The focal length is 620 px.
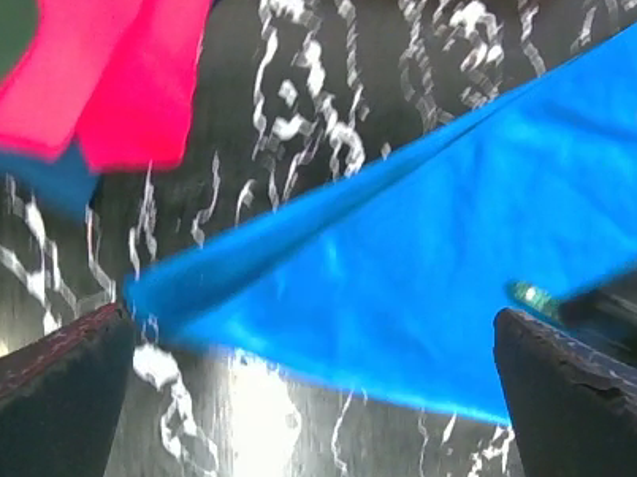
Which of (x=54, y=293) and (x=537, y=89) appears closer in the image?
(x=54, y=293)

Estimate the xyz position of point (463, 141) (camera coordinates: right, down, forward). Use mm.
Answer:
(91, -61, 387)

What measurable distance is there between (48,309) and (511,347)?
0.246m

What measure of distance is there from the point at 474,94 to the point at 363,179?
0.100 metres

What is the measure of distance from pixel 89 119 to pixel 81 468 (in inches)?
8.79

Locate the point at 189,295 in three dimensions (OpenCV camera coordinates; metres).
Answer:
(-0.068, 0.030, 0.327)

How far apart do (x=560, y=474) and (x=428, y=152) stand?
288 mm

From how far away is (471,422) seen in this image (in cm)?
37.1

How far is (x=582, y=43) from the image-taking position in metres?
0.429

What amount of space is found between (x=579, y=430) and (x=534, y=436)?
21mm

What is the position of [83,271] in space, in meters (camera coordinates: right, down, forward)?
(-0.119, 0.017, 0.314)

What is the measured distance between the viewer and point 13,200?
308 millimetres

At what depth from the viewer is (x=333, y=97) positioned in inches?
14.46

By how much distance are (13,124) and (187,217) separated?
9.6cm

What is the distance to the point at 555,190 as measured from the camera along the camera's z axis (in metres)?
0.405

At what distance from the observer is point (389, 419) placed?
355 millimetres

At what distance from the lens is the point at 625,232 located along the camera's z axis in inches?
16.53

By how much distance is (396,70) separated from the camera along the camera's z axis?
382 millimetres

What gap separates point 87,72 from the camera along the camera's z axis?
0.293 metres

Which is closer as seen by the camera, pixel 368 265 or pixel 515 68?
pixel 368 265

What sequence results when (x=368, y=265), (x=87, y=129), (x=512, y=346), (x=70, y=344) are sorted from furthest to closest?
(x=368, y=265) > (x=87, y=129) > (x=512, y=346) > (x=70, y=344)

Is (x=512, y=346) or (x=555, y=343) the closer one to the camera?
(x=555, y=343)

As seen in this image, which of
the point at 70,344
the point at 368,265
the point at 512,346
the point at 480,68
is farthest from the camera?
the point at 480,68
